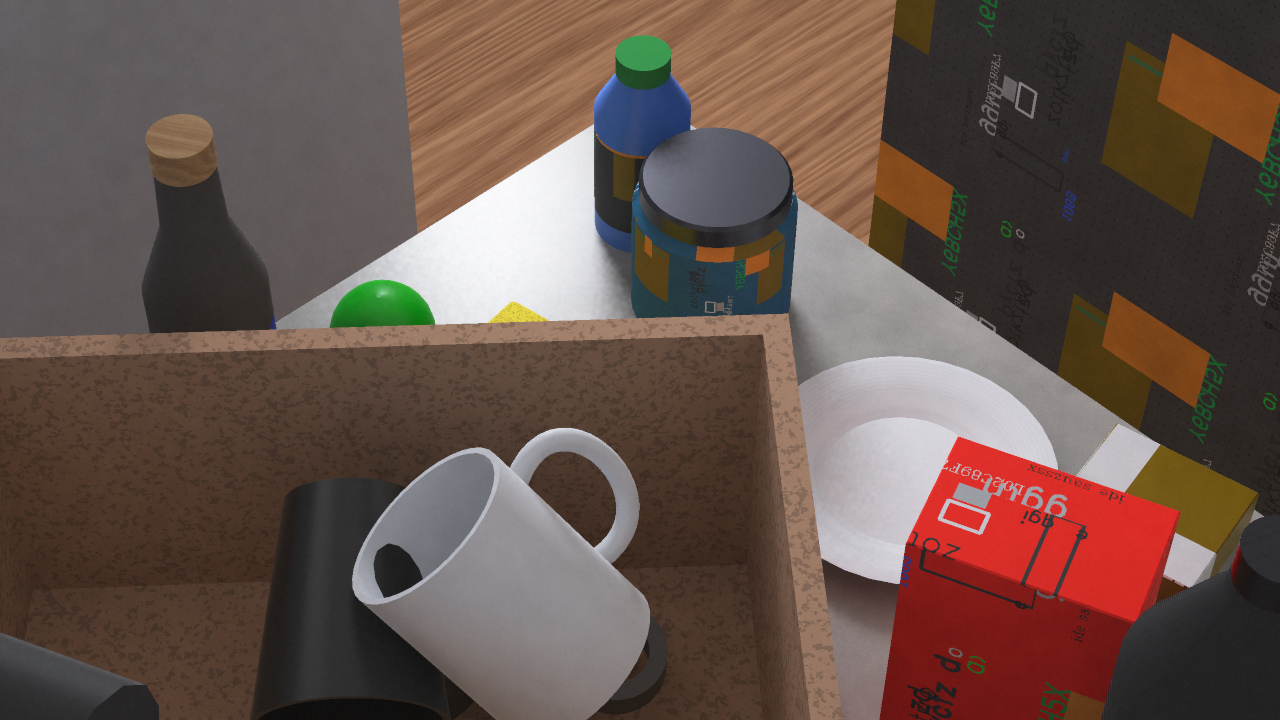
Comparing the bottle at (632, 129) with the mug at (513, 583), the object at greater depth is the bottle.
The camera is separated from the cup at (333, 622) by 97.4 centimetres.
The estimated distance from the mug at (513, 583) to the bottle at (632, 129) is 38.9 centimetres.
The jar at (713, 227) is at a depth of 120.5 centimetres.
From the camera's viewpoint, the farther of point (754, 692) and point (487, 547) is point (754, 692).
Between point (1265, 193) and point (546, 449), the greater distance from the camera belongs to point (1265, 193).
